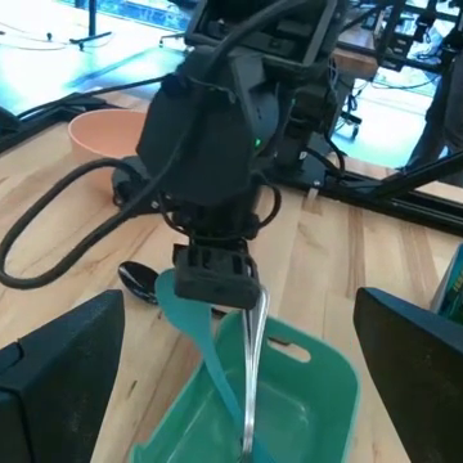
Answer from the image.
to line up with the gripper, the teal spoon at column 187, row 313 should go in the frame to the right.
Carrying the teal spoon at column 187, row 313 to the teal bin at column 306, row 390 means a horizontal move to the right in the frame.
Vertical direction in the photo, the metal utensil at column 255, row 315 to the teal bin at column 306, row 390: down.
